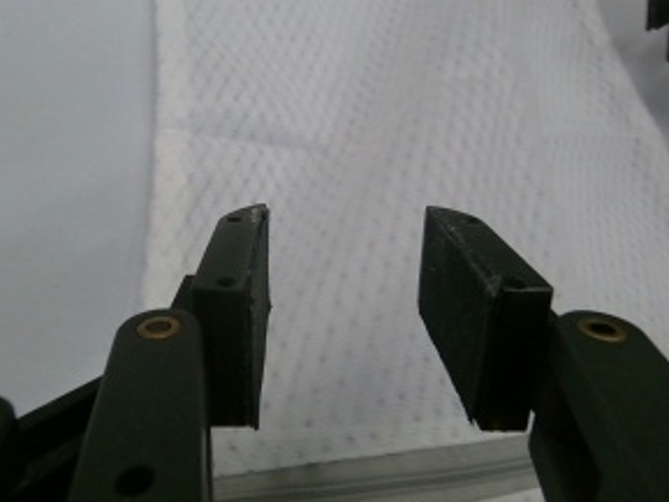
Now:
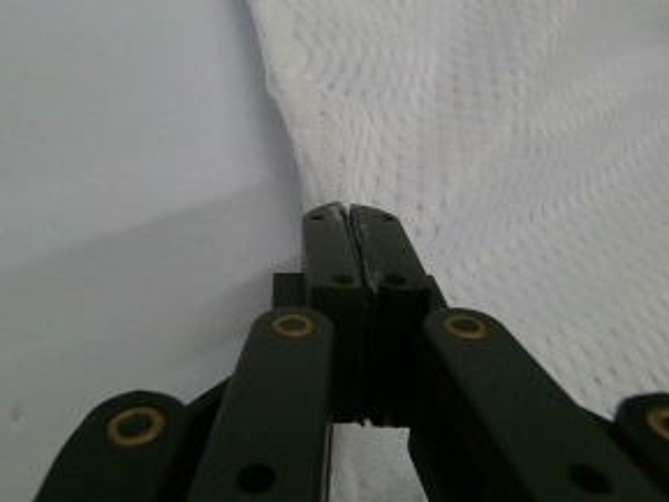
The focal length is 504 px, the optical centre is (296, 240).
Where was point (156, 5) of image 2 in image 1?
[12, 159]
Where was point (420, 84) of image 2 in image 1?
[269, 150]
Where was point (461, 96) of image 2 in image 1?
[310, 149]
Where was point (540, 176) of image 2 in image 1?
[395, 202]
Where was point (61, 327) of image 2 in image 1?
out of view
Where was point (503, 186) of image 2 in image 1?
[359, 222]
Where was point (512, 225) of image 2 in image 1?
[371, 255]
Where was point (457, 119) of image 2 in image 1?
[308, 172]
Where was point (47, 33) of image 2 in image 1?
out of view
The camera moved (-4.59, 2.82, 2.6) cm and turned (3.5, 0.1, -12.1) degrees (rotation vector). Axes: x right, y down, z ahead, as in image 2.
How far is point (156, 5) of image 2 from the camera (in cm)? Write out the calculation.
Match in image 1: (12, 159)
Lens distortion: small
Corrected for the turn = (12, 159) rotated by (-3.5, -0.1, 12.1) degrees = (34, 133)
Shift in y = 133 − 5 = 128 px
Pixels from centre = 133 − 240 = -107 px
Depth = (focal length × move down − pixels from centre × move ahead) / shift = (504 × 2.82 − (-107) × 2.6) / 128 = (1421.28 − (-278.2)) / 128 = 1699.48 / 128 = 13.3 cm
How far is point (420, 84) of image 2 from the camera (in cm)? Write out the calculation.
Match in image 1: (269, 150)
Lens distortion: small
Corrected for the turn = (269, 150) rotated by (-3.5, -0.1, 12.1) degrees = (284, 178)
Shift in x = 284 − 420 = -136 px
Pixels from centre = 284 − 296 = -12 px
Depth = (focal length × move right − pixels from centre × move ahead) / shift = (504 × (-4.59) − (-12) × 2.6) / (-136) = (-2313.36 − (-31.2)) / (-136) = -2282.16 / (-136) = 16.8 cm
